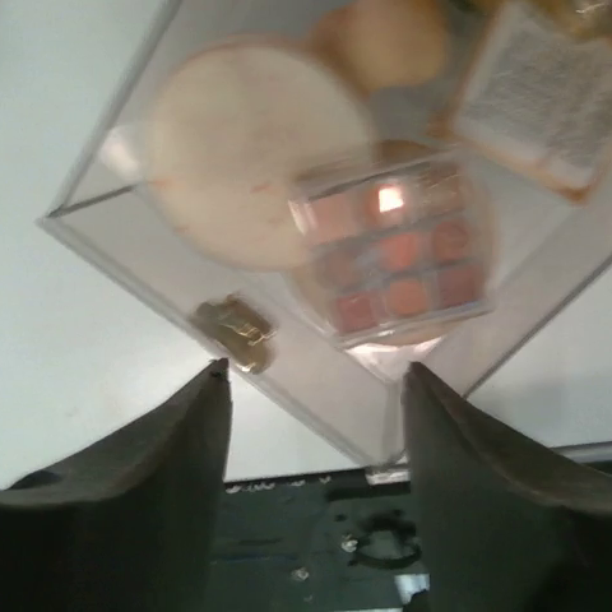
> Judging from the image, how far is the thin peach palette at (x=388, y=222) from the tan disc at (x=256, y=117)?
6.0 centimeters.
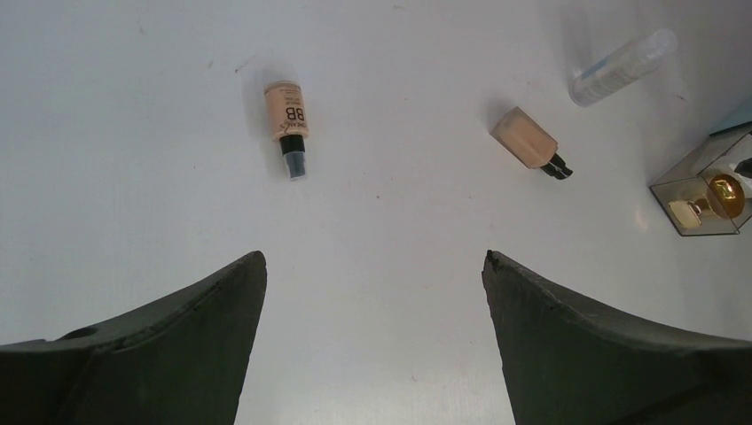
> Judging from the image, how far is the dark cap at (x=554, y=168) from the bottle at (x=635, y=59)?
13.5 centimeters.
